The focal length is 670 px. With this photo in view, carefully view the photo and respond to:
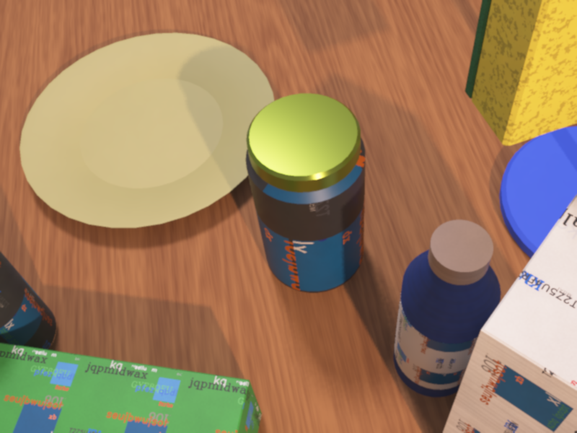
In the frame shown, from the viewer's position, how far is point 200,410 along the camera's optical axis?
1.230 ft

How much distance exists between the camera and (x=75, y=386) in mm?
389

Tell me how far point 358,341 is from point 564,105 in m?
0.218

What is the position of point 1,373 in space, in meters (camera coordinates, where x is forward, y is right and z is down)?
(0.398, -0.171, 0.094)

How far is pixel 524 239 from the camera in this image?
476mm

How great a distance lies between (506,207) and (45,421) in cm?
34.3

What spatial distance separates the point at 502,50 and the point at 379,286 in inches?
8.96

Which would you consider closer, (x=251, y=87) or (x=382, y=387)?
(x=382, y=387)

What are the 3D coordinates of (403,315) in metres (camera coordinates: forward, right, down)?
(0.374, 0.064, 0.055)

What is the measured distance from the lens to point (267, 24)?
25.47 inches

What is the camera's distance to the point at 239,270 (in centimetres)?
49.6

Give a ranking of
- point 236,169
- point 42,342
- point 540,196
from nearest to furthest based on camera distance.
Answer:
point 42,342, point 540,196, point 236,169

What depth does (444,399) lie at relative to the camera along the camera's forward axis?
1.410 ft

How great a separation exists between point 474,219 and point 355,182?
154 mm

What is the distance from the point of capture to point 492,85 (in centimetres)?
30.8

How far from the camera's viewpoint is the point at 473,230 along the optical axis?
1.082 ft

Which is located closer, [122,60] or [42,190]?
[42,190]
